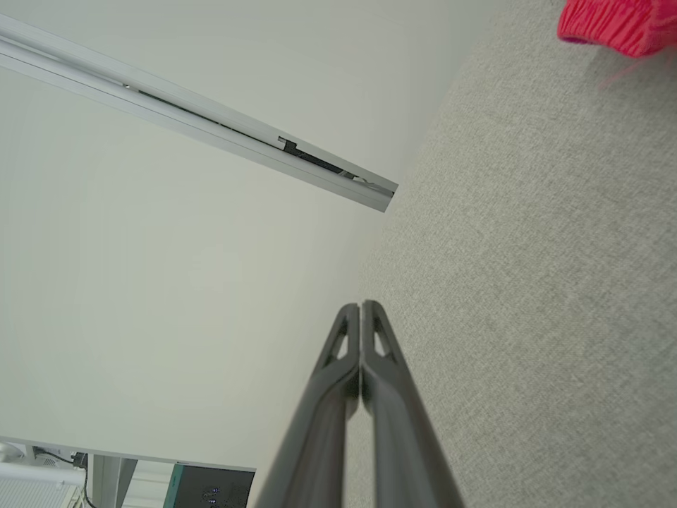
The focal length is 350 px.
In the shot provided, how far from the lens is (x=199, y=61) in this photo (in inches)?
19.65

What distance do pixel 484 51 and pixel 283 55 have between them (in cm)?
31.7

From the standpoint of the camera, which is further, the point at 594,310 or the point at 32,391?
the point at 32,391

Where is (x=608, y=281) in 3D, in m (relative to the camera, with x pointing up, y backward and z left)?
(-0.011, -0.133, -0.109)

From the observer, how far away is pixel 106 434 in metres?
0.842

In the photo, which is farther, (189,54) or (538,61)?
(189,54)

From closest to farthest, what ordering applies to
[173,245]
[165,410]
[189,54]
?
[189,54] → [173,245] → [165,410]

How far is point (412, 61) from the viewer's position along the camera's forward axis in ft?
1.722

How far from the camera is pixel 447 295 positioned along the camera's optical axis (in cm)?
22.4

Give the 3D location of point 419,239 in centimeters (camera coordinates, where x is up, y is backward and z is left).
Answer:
(1.2, -28.5, -6.8)

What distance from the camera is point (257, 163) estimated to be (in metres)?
0.577

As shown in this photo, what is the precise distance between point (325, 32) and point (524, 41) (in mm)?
343

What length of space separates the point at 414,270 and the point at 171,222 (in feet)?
1.604

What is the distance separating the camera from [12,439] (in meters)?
0.806

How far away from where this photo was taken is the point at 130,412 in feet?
2.687

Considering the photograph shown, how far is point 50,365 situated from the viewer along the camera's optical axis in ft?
2.359

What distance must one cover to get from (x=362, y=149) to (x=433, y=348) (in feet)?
1.439

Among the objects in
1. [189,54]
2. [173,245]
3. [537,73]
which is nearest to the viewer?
[537,73]

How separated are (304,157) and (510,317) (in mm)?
484

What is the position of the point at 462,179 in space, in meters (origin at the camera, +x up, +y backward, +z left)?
(0.056, -0.254, -0.093)

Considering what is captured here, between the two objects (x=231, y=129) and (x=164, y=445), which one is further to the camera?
(x=164, y=445)

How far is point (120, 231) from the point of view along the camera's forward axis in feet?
1.984

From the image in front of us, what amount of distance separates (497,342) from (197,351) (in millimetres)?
720
